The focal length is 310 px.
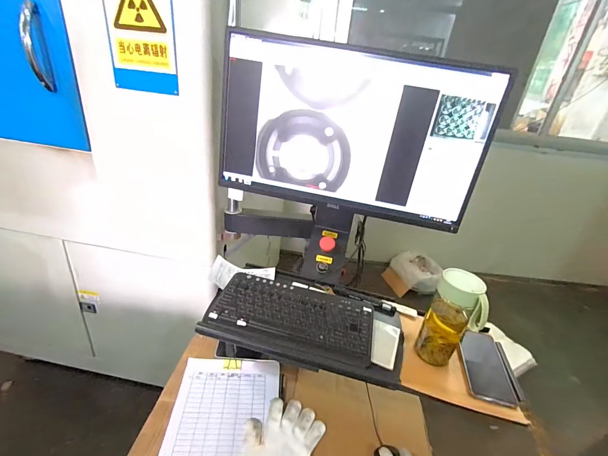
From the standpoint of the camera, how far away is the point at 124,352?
1169 mm

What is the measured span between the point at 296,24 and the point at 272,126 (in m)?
1.14

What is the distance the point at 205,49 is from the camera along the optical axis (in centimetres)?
67.6

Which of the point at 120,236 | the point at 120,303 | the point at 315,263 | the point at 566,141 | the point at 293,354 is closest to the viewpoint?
the point at 293,354

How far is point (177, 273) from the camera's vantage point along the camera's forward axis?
1.17 metres

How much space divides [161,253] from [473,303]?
995mm

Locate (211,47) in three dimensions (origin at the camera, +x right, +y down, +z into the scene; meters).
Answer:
(-0.202, -0.395, 0.682)

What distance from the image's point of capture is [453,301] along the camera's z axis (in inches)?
20.76

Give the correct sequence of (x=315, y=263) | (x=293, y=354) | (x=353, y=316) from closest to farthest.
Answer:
(x=293, y=354)
(x=353, y=316)
(x=315, y=263)

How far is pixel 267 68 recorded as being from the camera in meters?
0.62

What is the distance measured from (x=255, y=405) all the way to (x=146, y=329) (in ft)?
2.40

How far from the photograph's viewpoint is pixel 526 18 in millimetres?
1831

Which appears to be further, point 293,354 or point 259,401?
point 259,401

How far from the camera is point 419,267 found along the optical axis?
209.7cm

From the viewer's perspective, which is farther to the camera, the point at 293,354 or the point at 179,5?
the point at 179,5

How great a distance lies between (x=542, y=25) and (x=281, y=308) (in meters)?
2.10

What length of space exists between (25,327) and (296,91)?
1553 millimetres

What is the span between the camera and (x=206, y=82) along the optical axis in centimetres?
70.5

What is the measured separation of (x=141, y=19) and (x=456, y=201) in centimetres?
77.0

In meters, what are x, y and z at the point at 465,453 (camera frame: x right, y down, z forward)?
(0.665, 0.929, 1.289)

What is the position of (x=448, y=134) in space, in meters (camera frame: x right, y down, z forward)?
(0.283, -0.184, 0.612)

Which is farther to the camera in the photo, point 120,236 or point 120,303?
point 120,303

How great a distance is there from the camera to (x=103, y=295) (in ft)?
3.61
